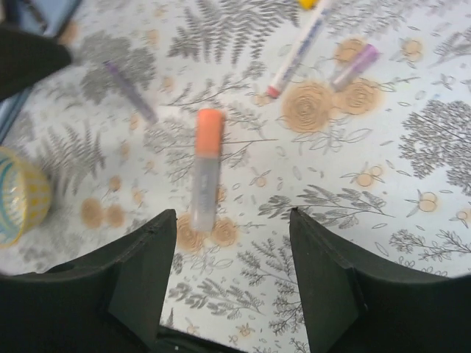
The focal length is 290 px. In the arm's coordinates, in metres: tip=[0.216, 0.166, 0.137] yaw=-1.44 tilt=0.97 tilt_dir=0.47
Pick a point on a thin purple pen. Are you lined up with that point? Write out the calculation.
Thin purple pen: at (120, 80)
Spot straight below the gripper: (293, 204)
Offset right in the picture ≈ -0.201 m
Offset up in the picture ≈ 0.139 m
Picture right, in the arm's axes = (cos(yaw), sin(yaw)) = (cos(-1.44), sin(-1.44)) = (0.130, -0.991)
Picture up, in the arm's axes = (-sin(yaw), cos(yaw)) = (0.991, 0.130)
Move = offset right · picture right + offset up · picture up = -0.201 · (0.130, -0.991) + 0.139 · (0.991, 0.130) = (0.112, 0.217) m
New position = tip + move = (0.216, 0.166) + (0.112, 0.217) = (0.328, 0.383) m
Distance to move = √(0.112² + 0.217²) = 0.244 m
Lined up (within 0.02 m)? 0.244 ≥ 0.02, so no
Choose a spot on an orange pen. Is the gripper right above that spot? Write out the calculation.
Orange pen: at (210, 125)
Spot straight below the gripper: (293, 204)
Offset right in the picture ≈ -0.072 m
Offset up in the picture ≈ 0.073 m
Picture right, in the arm's axes = (cos(yaw), sin(yaw)) = (cos(-1.44), sin(-1.44)) = (0.130, -0.991)
Picture up, in the arm's axes = (-sin(yaw), cos(yaw)) = (0.991, 0.130)
Move = offset right · picture right + offset up · picture up = -0.072 · (0.130, -0.991) + 0.073 · (0.991, 0.130) = (0.063, 0.081) m
New position = tip + move = (0.216, 0.166) + (0.063, 0.081) = (0.279, 0.247) m
Distance to move = √(0.063² + 0.081²) = 0.103 m
Lined up (within 0.02 m)? 0.103 ≥ 0.02, so no
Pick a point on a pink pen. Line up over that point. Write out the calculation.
Pink pen: at (366, 56)
Spot straight below the gripper: (293, 204)
Offset right in the picture ≈ 0.062 m
Offset up in the picture ≈ 0.119 m
Picture right, in the arm's axes = (cos(yaw), sin(yaw)) = (cos(-1.44), sin(-1.44)) = (0.130, -0.991)
Picture up, in the arm's axes = (-sin(yaw), cos(yaw)) = (0.991, 0.130)
Move = offset right · picture right + offset up · picture up = 0.062 · (0.130, -0.991) + 0.119 · (0.991, 0.130) = (0.126, -0.046) m
New position = tip + move = (0.216, 0.166) + (0.126, -0.046) = (0.342, 0.120) m
Distance to move = √(0.126² + (-0.046)²) = 0.134 m
Lined up already (within 0.02 m)? 0.134 ≥ 0.02, so no
